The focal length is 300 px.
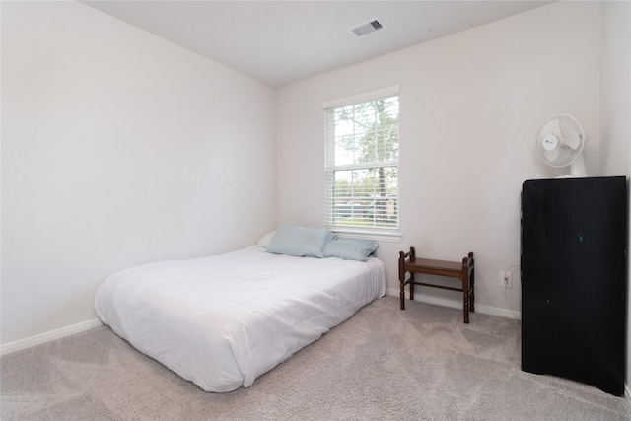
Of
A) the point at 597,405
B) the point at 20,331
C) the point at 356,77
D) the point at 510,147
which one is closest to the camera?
the point at 597,405

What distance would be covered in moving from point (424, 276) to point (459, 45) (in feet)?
7.34

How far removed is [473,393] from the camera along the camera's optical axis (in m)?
1.57

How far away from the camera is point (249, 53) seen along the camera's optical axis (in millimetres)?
3160

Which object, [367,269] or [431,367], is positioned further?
[367,269]

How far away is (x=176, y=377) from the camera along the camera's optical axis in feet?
5.67

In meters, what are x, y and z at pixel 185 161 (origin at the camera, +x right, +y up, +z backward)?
(-1.35, 0.51, -3.07)

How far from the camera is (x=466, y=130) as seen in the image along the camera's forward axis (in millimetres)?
2760

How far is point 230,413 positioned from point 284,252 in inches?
76.8

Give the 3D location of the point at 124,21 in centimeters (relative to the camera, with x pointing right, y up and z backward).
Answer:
(-167, 166, -258)

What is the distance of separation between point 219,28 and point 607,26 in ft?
9.80

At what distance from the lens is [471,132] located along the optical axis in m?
2.73

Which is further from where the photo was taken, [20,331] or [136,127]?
[136,127]

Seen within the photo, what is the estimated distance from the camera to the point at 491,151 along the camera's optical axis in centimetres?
264

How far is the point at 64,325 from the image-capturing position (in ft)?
7.58

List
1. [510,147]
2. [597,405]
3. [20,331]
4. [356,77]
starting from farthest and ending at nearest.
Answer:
[356,77] > [510,147] > [20,331] > [597,405]

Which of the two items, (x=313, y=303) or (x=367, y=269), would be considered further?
(x=367, y=269)

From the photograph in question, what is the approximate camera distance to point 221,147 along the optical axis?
11.2 feet

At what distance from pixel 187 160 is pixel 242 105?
1040 millimetres

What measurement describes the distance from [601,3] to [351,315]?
3060mm

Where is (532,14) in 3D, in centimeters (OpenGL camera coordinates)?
(179, 162, -243)

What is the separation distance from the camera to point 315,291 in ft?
7.16

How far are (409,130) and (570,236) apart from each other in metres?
1.77
